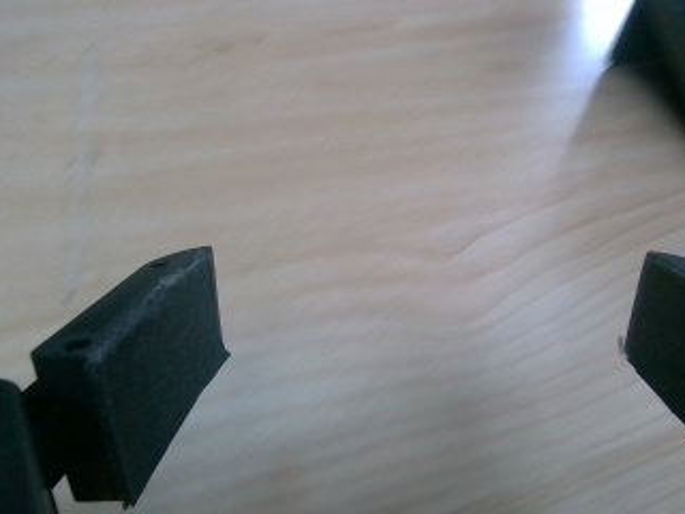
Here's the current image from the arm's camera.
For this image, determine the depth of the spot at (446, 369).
13.4 centimetres
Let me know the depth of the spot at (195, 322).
8.3 centimetres
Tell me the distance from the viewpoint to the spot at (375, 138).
19.6 centimetres
